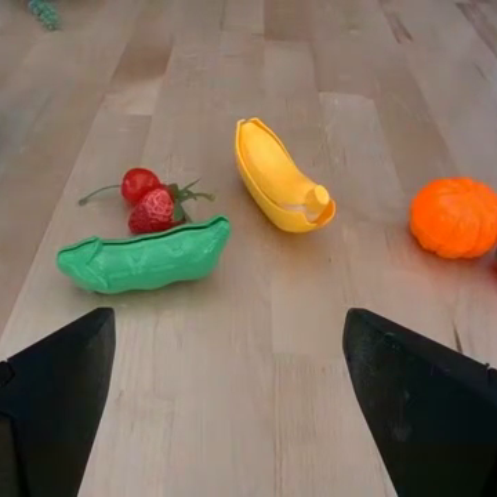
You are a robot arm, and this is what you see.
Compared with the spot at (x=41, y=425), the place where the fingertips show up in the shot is higher.
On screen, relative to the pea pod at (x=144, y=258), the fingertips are lower.
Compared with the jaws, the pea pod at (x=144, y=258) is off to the left.
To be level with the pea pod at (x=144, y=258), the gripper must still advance 12 centimeters.
